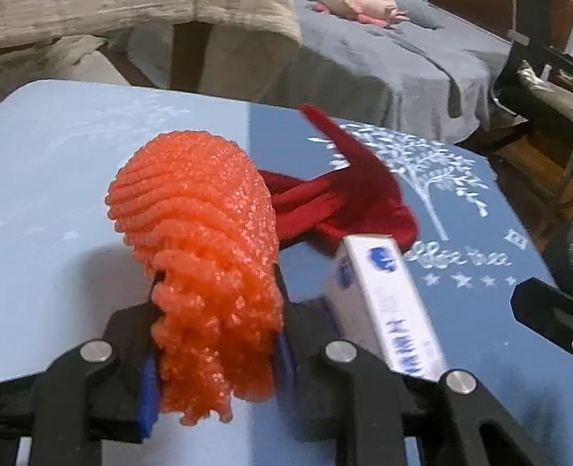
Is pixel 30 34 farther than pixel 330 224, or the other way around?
pixel 30 34

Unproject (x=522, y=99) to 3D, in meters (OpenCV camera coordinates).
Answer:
(0.875, -0.434, 1.213)

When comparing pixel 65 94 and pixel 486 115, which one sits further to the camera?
pixel 486 115

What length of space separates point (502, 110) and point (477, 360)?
150.7cm

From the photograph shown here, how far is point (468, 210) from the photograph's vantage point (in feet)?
1.229

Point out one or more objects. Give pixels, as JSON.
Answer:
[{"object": "orange foam net", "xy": [206, 255]}]

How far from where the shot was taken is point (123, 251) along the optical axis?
0.794ft

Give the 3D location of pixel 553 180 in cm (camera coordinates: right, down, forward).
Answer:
(143.3, -21.4, 178.3)

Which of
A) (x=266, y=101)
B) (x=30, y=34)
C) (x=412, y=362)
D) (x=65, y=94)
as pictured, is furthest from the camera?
(x=266, y=101)

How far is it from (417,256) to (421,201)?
80 millimetres

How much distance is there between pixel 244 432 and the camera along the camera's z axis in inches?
7.01

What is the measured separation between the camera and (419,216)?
0.346 m

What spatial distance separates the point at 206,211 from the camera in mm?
104

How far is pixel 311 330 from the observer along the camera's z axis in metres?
0.092

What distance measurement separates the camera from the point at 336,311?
0.222 meters

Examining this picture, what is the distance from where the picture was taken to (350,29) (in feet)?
3.389

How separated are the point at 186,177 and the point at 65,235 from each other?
16.5cm

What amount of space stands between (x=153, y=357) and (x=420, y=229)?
0.290m
